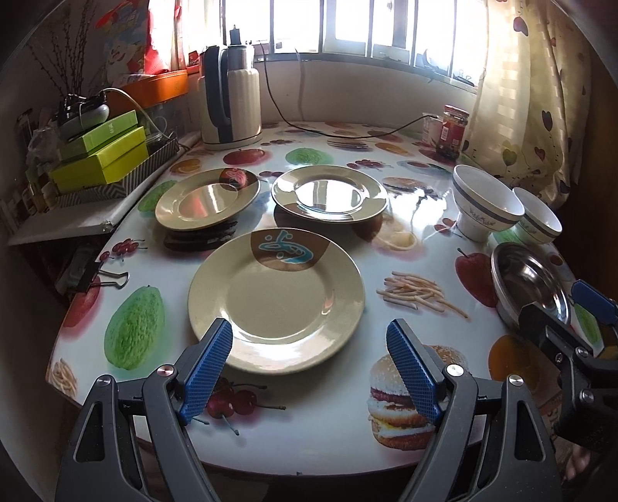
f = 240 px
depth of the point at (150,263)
That's 22.8 cm.

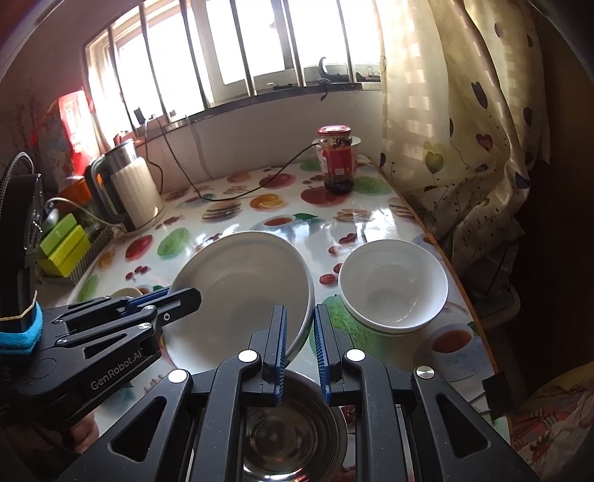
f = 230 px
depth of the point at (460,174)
That's 40.1 cm.

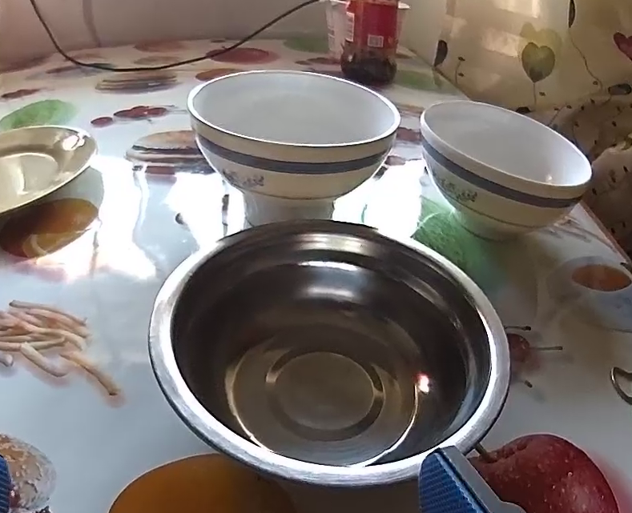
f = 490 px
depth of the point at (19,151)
That's 33.5 cm.

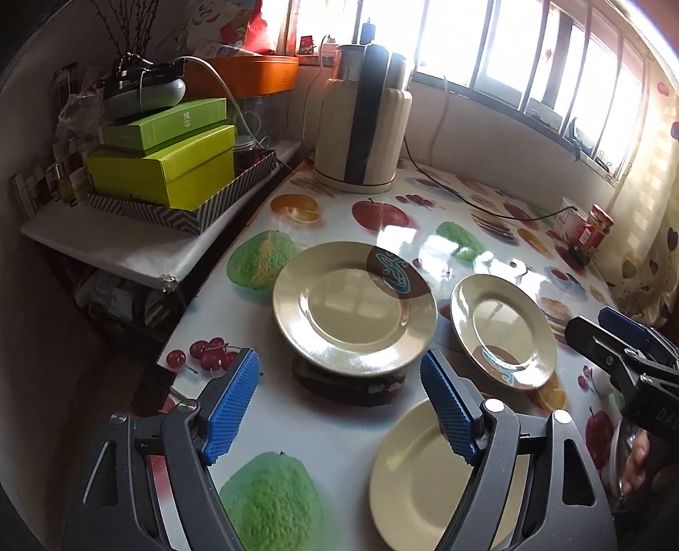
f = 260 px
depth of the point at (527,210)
That's 51.7 cm.

